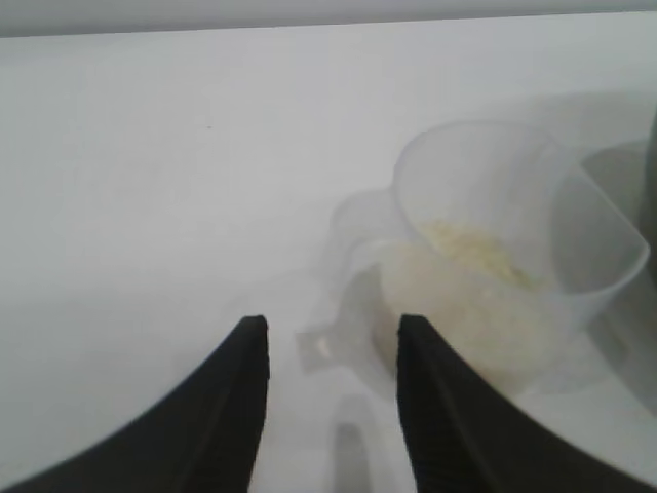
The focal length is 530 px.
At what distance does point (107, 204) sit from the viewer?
0.24 meters

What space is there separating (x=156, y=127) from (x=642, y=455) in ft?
0.86

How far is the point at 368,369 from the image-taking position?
197 mm

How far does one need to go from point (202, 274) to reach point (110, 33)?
0.766ft

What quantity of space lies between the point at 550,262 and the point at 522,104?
13.7cm

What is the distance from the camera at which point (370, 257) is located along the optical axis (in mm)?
236

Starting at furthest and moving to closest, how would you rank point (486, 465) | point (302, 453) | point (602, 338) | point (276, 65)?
point (276, 65)
point (602, 338)
point (302, 453)
point (486, 465)

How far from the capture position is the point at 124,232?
0.767 feet

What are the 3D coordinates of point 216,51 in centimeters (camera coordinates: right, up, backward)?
(-7.9, 11.9, -35.1)

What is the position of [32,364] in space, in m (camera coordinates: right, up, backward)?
(-0.106, -0.046, -0.187)

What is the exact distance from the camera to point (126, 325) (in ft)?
0.66

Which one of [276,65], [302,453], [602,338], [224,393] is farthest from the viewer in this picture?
[276,65]

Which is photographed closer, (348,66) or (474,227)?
(474,227)

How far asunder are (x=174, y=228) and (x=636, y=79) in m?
0.33

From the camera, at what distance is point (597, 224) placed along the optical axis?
0.26 metres

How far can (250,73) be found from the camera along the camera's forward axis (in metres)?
0.34

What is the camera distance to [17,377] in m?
0.18

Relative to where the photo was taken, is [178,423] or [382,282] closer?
[178,423]

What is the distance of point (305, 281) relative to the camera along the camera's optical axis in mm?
223

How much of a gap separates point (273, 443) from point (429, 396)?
0.327 feet

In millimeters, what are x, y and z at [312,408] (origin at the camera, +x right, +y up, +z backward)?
(-8, -61, -185)

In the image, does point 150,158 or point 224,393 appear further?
point 150,158
